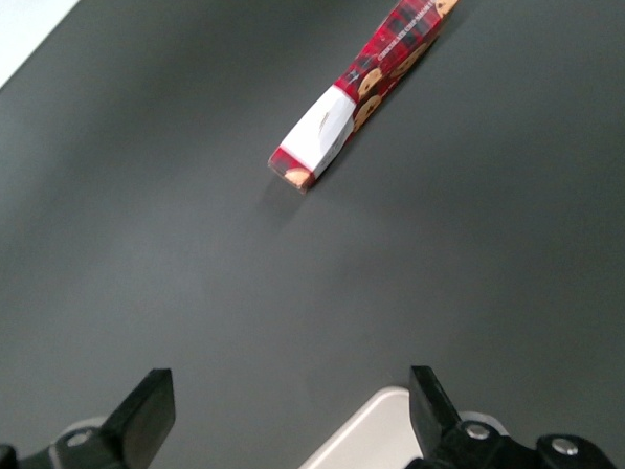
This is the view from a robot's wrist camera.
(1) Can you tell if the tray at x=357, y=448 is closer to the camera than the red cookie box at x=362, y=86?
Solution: No
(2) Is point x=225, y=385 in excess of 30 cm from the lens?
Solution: Yes
